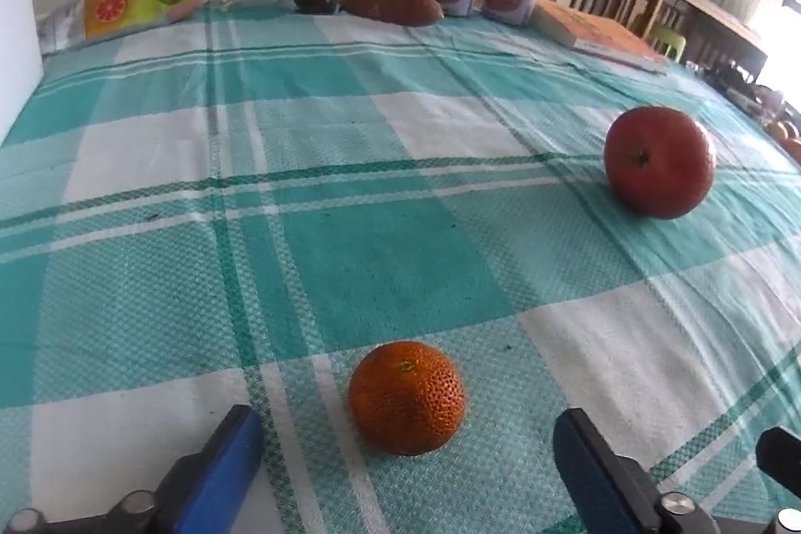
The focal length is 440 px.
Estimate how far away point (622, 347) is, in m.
0.166
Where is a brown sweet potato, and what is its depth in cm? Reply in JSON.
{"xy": [405, 5], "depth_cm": 35.3}
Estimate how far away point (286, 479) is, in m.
0.112
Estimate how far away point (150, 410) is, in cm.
11.4
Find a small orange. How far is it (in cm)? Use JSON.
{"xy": [405, 393], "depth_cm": 10.9}
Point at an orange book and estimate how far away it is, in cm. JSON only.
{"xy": [580, 31], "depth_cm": 45.8}
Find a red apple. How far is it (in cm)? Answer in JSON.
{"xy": [655, 154], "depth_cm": 20.3}
